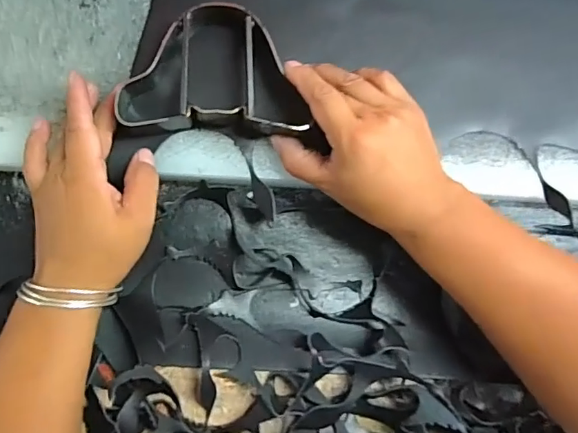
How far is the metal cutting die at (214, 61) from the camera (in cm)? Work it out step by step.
Endpoints: (114, 109), (312, 116)
Actual span: about 14.9 cm
Apparent span = sqrt((312 - 114)^2 + (116 - 109)^2) = 198 px
Focal length: about 500 px
Depth = focal length * actual span / apparent span = 500 * 14.9 / 198 = 37.6 cm
